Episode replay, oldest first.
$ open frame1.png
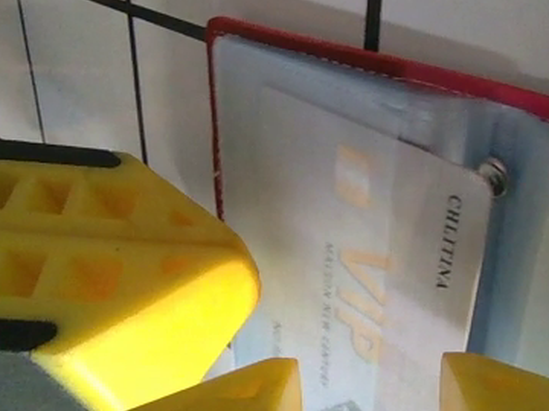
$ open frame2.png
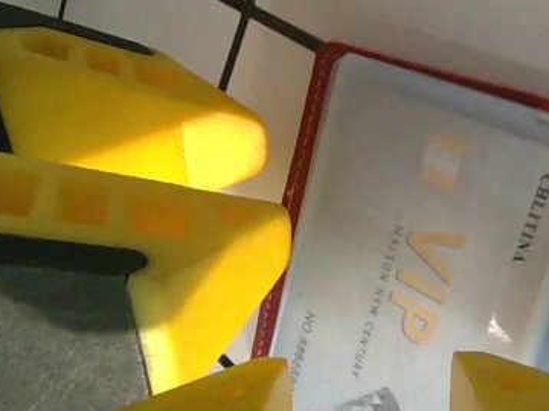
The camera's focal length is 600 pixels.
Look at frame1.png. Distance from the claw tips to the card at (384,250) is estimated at 2.5 cm.
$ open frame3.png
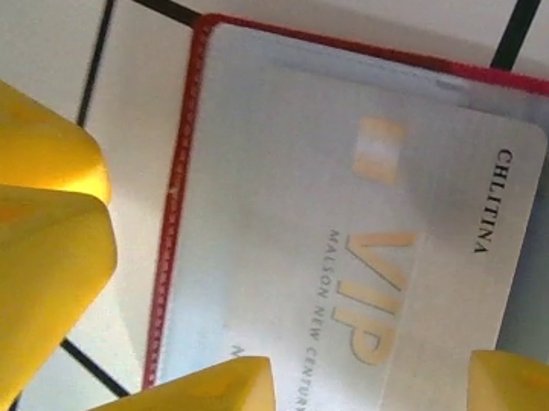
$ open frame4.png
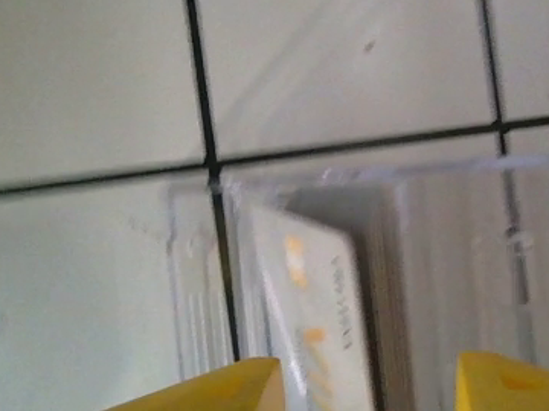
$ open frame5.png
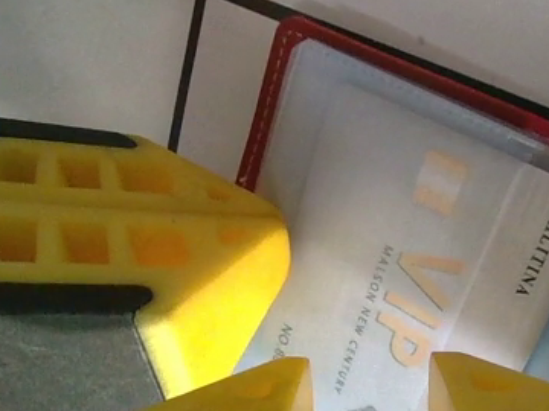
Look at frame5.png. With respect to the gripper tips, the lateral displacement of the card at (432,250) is 1.2 cm right.
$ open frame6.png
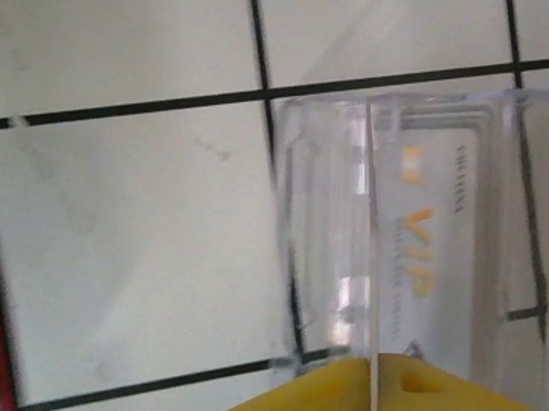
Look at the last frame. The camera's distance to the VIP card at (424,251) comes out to 23.0 cm.
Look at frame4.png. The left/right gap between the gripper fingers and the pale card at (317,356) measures 1.1 cm left.
